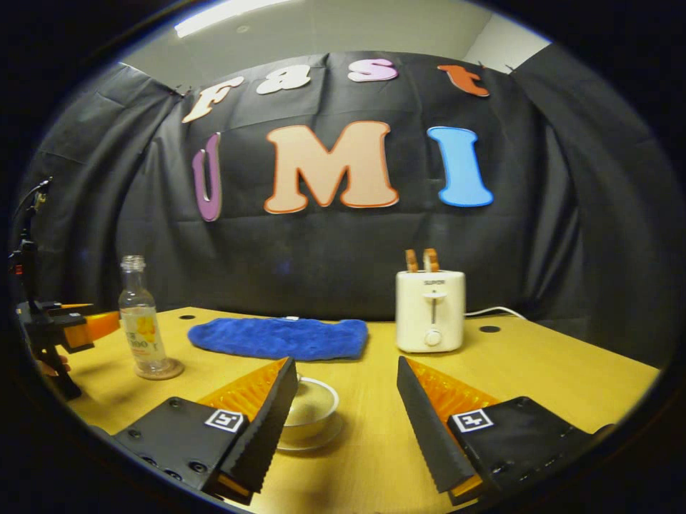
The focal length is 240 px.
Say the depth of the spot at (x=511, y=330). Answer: 439 mm
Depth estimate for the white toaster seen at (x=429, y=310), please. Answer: 391 mm
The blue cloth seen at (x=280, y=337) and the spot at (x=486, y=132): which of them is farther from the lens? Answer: the spot at (x=486, y=132)
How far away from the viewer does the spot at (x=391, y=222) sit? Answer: 650 mm
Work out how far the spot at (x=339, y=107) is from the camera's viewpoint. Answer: 681 mm
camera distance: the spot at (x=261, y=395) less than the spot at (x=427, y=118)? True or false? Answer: true
